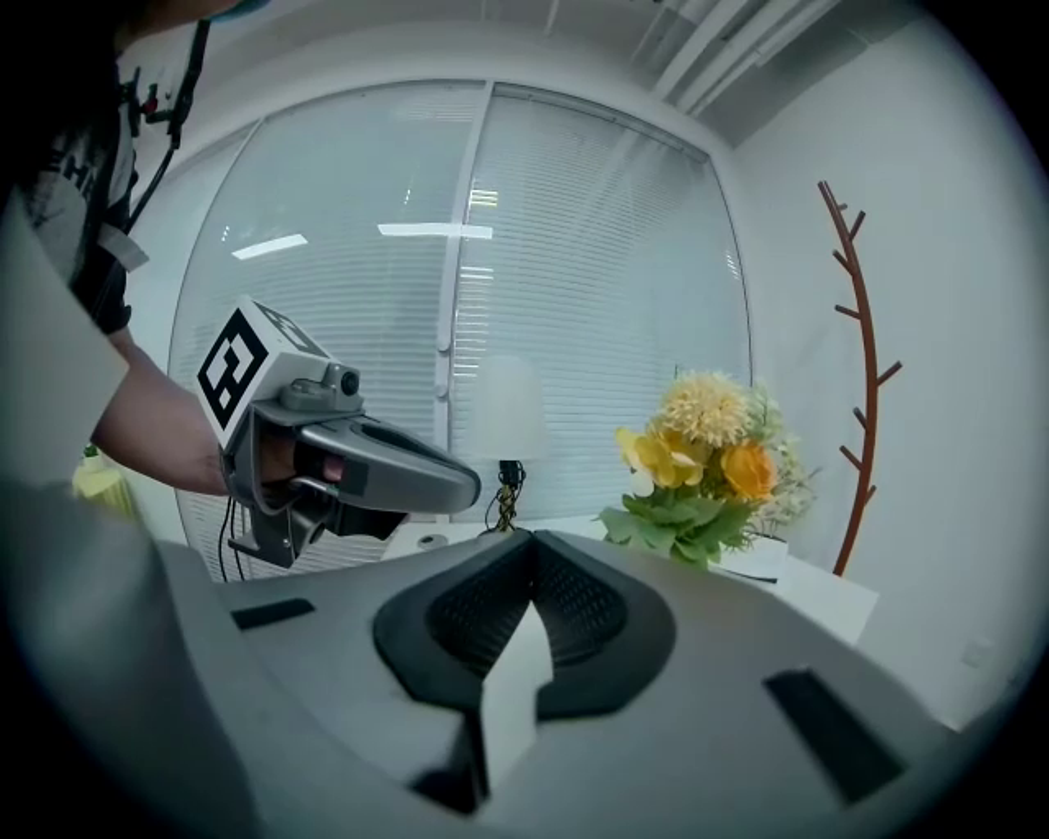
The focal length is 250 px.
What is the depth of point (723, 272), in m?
0.743
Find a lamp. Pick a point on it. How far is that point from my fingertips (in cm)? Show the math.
Where the fingertips would meet: pixel (510, 533), depth ≈ 10.7 cm
Lamp: pixel (508, 426), depth ≈ 39.6 cm
Forward = object depth - fingertip depth = 39.6 - 10.7 = 28.9 cm
Right of the fingertips ≈ -2.1 cm
Down from the fingertips ≈ -3.7 cm
Straight-line distance = √(forward² + right² + down²) = √(28.9² + (-2.1)² + (-3.7)²) = 29.2 cm
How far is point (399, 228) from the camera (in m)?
0.524
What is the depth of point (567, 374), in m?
0.630
